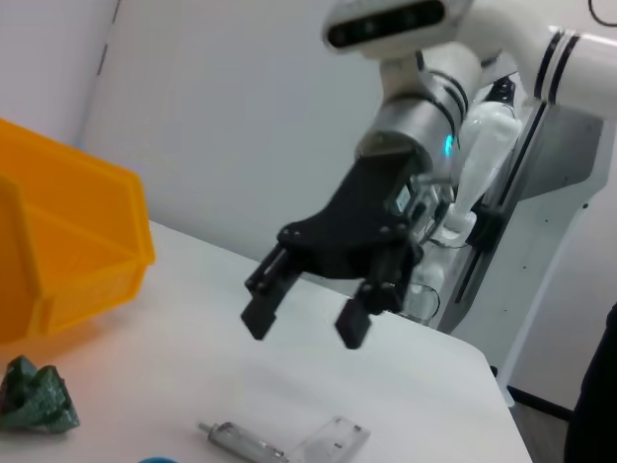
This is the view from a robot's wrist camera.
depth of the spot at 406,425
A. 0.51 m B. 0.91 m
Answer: A. 0.51 m
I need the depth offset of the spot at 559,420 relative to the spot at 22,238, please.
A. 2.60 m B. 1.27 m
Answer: A. 2.60 m
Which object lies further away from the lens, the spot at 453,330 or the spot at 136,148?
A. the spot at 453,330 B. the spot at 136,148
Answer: A. the spot at 453,330
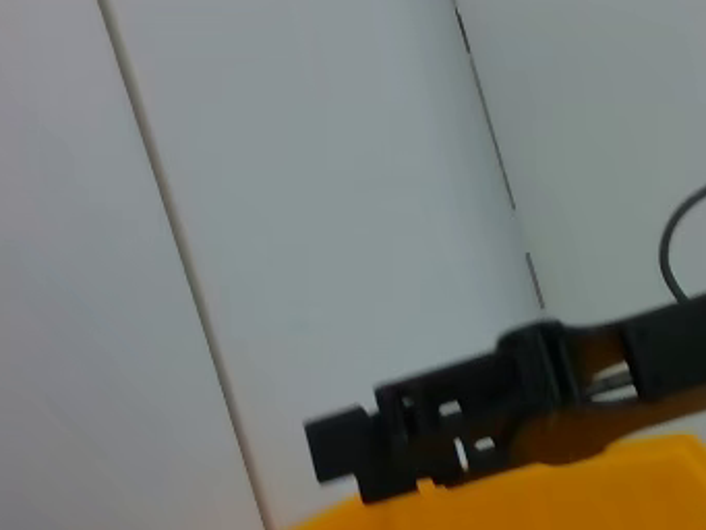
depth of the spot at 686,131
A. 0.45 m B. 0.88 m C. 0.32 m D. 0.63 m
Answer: B. 0.88 m
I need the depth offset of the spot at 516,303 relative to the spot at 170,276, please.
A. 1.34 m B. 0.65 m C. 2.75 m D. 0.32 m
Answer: D. 0.32 m
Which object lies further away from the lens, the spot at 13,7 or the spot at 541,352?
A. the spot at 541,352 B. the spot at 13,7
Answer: B. the spot at 13,7
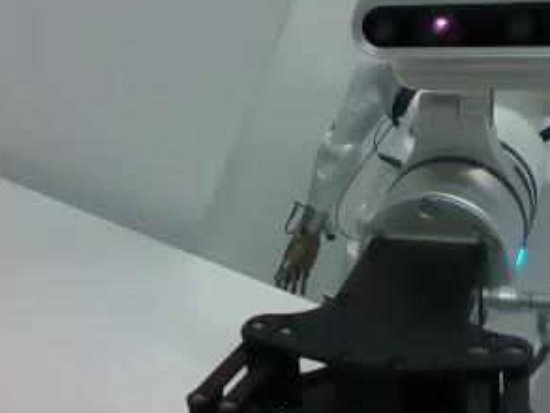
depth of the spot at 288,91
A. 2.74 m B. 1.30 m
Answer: A. 2.74 m
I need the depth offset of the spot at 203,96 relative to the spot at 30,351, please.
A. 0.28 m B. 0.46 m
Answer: A. 0.28 m
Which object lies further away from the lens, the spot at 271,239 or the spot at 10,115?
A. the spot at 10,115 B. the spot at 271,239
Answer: B. the spot at 271,239
